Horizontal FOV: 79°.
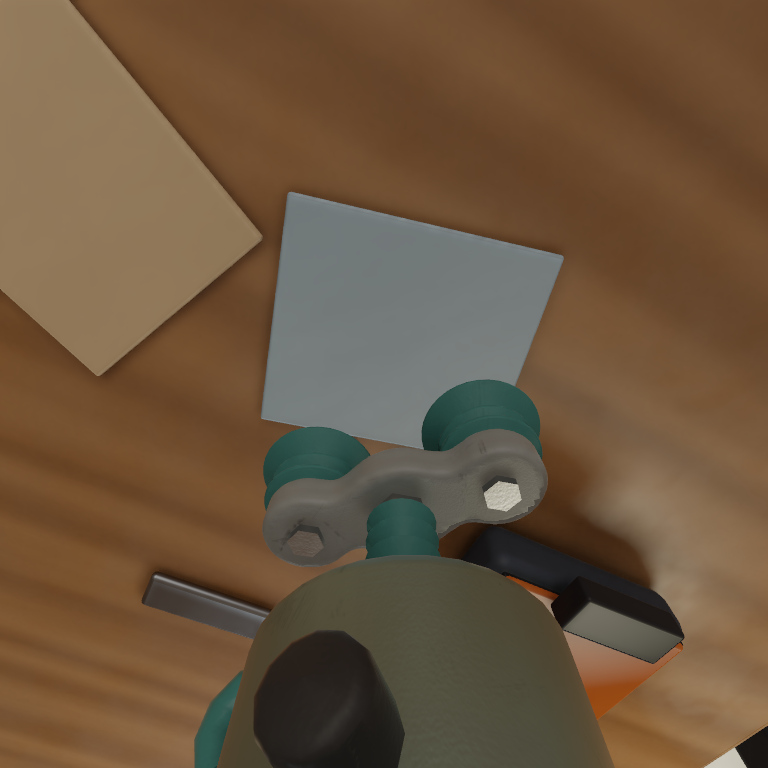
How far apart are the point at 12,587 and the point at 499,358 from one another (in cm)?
30.0

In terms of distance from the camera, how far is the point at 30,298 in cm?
18.9

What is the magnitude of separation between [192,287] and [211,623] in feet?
0.651

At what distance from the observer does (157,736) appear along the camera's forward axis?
331mm

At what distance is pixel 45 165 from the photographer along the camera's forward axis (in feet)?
0.549

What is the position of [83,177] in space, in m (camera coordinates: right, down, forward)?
(-0.110, -0.076, 0.169)

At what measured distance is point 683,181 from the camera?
17.2cm

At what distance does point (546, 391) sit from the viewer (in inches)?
8.28

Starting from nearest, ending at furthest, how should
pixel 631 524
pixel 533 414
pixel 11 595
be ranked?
pixel 533 414
pixel 631 524
pixel 11 595

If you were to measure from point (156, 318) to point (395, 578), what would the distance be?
17.1cm

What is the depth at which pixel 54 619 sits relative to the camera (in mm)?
277

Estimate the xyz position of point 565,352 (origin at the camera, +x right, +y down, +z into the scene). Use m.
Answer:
(0.079, -0.014, 0.202)

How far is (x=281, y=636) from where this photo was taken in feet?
0.201

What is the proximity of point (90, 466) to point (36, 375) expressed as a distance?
0.166ft

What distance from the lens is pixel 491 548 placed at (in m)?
0.227

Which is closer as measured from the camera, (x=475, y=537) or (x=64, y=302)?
(x=64, y=302)

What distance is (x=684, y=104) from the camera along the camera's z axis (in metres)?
0.162

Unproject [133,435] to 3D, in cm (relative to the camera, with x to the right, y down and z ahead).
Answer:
(-12.0, 2.5, 22.1)

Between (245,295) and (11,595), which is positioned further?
(11,595)

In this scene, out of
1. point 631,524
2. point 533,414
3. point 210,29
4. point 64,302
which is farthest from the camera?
point 631,524

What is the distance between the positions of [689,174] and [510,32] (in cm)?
8.3

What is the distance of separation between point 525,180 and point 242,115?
0.105 meters

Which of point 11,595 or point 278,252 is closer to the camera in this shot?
point 278,252
